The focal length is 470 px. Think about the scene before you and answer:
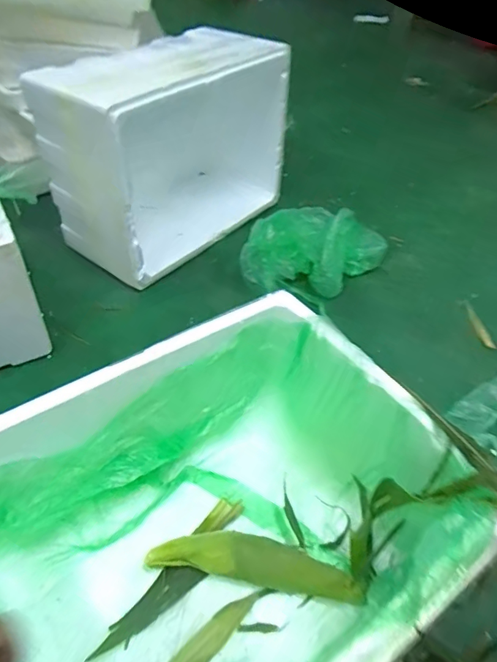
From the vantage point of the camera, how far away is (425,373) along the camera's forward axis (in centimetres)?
104.5

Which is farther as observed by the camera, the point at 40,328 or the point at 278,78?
the point at 278,78

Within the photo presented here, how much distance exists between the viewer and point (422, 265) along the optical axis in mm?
1309

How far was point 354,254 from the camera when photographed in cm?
124.0

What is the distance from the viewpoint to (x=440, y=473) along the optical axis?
55.5cm

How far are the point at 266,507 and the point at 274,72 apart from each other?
3.523ft

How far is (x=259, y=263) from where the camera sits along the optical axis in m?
1.172

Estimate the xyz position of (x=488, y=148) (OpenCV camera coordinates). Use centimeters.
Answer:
(97.1, -74.1, 190.7)

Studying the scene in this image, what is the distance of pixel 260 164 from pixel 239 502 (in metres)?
1.021

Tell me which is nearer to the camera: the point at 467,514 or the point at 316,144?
the point at 467,514

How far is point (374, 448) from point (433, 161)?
152.1 cm

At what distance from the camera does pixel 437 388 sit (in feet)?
3.326

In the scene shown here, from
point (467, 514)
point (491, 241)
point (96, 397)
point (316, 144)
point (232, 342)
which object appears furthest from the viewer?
point (316, 144)

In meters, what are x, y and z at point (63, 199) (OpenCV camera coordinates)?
(-0.470, -0.334, 1.197)

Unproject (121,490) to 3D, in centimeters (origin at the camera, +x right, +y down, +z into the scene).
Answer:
(-20.1, 25.2, 74.4)

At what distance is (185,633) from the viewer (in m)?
0.653

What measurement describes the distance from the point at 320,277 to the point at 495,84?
6.121ft

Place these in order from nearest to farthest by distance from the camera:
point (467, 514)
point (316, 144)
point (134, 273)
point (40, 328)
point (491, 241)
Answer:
point (467, 514) < point (40, 328) < point (134, 273) < point (491, 241) < point (316, 144)

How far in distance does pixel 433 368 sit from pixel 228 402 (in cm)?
51.5

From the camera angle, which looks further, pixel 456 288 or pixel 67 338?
pixel 456 288

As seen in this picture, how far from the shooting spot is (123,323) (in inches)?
45.50

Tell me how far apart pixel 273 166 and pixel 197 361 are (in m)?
0.928

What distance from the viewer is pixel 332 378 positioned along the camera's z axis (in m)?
0.709
